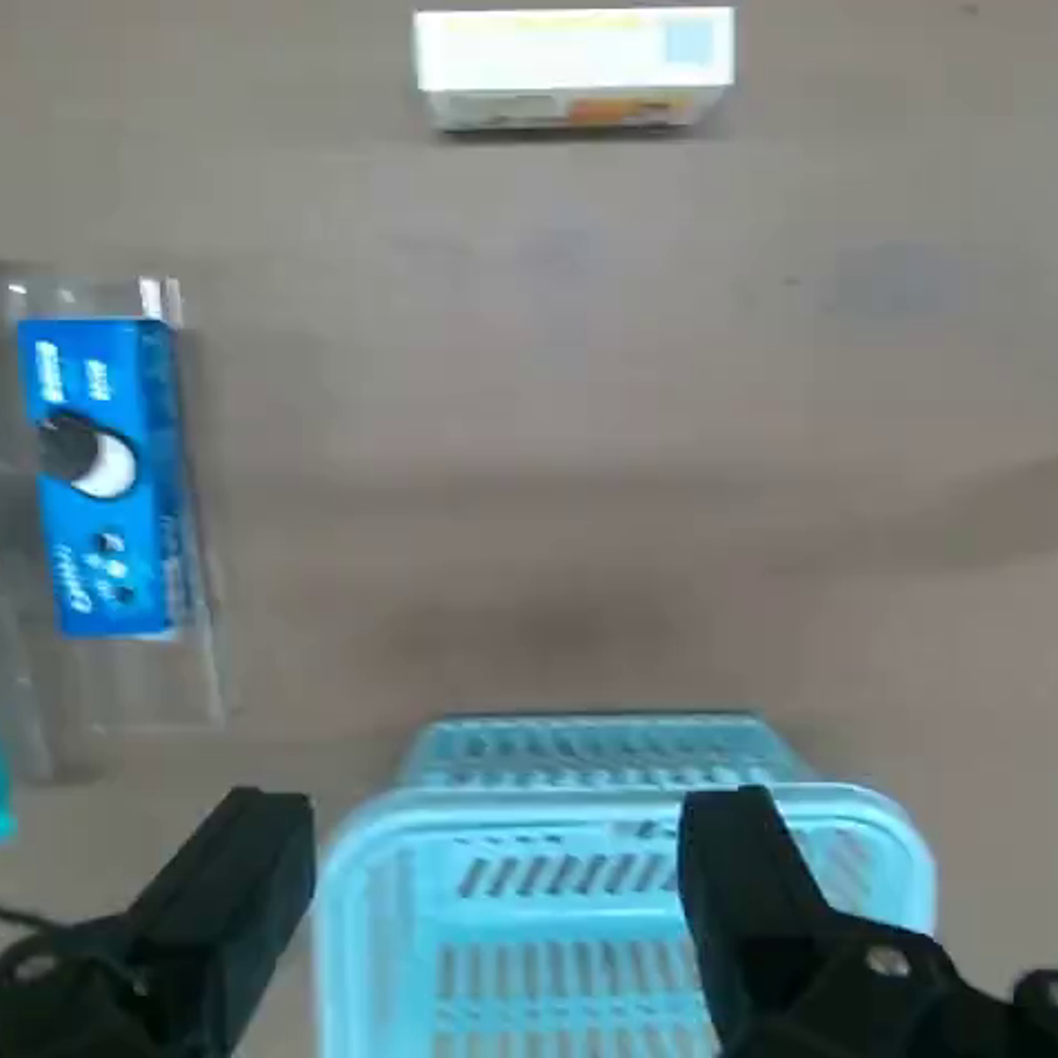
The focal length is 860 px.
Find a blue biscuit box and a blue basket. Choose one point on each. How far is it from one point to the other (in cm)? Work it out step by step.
Blue biscuit box: at (98, 374), depth ≈ 45.4 cm
Blue basket: at (498, 919), depth ≈ 63.1 cm
Gap across the image ≈ 42.0 cm
Depth gap = 63.1 - 45.4 = 17.7 cm
Distance = √(gap across the image² + depth gap²) = √(42.0² + 17.7²) = 45.6 cm
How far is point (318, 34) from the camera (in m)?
0.498
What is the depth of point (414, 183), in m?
0.520
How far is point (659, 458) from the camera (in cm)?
56.9
